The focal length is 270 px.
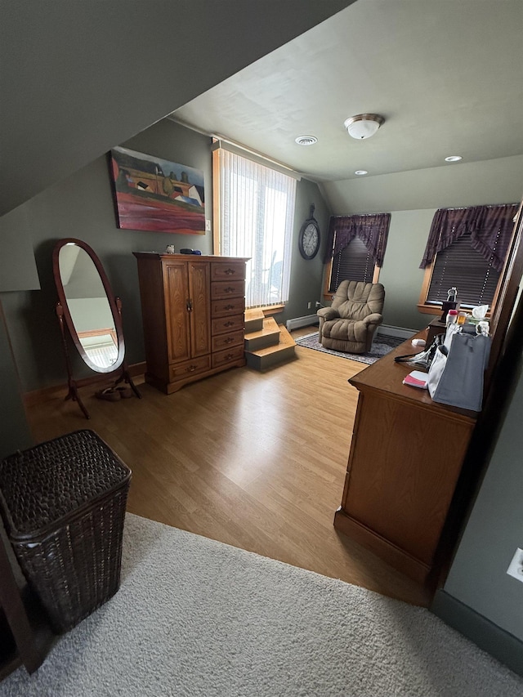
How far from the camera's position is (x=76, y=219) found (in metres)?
2.23

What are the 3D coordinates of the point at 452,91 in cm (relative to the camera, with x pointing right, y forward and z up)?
(140, 200, 189)

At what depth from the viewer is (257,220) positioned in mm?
3691

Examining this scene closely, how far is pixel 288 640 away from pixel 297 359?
2.81 m

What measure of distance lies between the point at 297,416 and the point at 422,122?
9.42 feet

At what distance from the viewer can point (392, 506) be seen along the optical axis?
117 cm

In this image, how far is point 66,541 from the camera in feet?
2.74

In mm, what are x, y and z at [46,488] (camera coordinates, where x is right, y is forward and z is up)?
(-723, 913, -469)

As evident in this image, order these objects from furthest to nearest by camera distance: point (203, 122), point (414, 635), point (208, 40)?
point (203, 122) → point (414, 635) → point (208, 40)

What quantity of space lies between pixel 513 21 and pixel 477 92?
2.12 ft

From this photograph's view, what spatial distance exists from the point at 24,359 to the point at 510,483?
2.98 m

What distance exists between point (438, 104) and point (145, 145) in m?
2.49

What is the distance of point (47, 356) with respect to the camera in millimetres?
2287

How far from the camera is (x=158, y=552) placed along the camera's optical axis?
122 cm

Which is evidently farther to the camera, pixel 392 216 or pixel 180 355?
pixel 392 216

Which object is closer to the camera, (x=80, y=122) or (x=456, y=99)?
(x=80, y=122)

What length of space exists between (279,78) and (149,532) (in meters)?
2.95

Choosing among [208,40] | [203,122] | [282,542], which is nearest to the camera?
[208,40]

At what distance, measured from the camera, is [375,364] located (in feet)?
4.47

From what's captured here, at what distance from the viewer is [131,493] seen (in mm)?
1531

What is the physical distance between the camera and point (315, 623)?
3.31 feet

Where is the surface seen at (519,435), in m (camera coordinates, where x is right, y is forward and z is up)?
(0.76, 0.80, -0.26)

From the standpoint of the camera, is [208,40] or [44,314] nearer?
[208,40]
